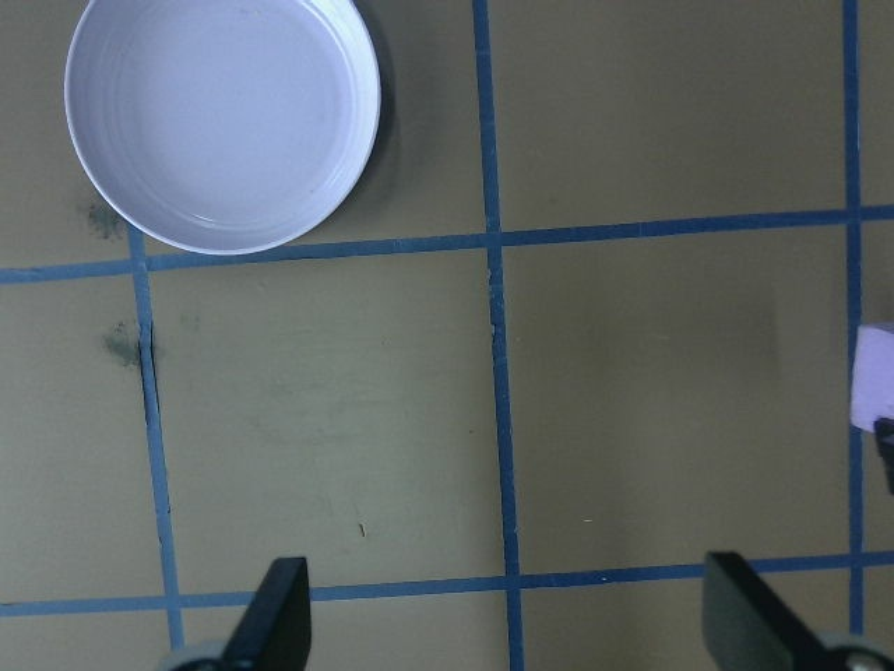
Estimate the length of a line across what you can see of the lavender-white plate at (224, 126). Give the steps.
Real span ≈ 19.5 cm
Opposite edges: (69, 127), (377, 127)
Span in the image = 377 - 69 = 308 px
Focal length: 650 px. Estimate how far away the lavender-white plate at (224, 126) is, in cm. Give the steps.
Depth = focal length × real span / span in the image = 650 × 19.5 / 308 = 41.2 cm
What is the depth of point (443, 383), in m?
0.444
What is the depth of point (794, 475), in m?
0.447
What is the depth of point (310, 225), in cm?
40.8
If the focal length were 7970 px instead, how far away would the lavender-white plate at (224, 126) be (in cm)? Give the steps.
Depth = focal length × real span / span in the image = 7970 × 19.5 / 308 = 504.6 cm
